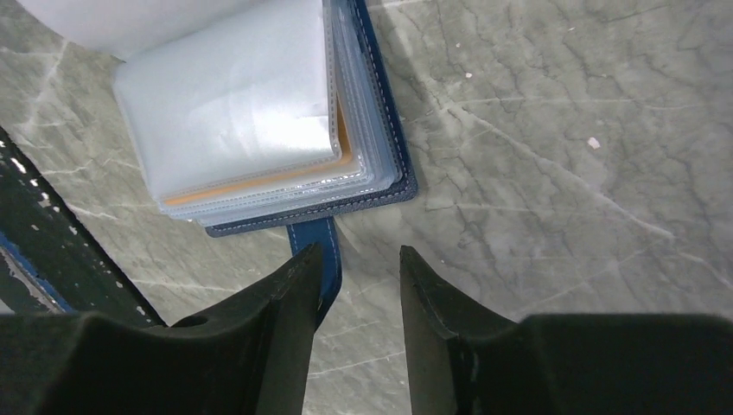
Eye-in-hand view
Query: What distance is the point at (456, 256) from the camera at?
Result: Estimated at 16.0cm.
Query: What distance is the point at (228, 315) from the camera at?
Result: Estimated at 7.7cm.
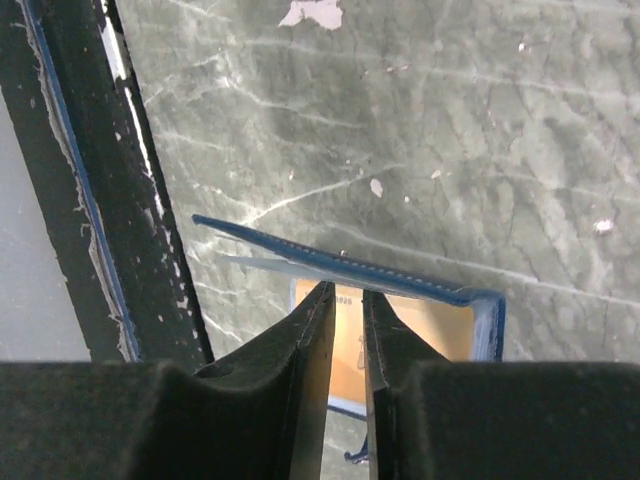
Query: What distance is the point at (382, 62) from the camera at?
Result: Estimated at 18.5cm.
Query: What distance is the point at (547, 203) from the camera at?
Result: Estimated at 16.4cm.
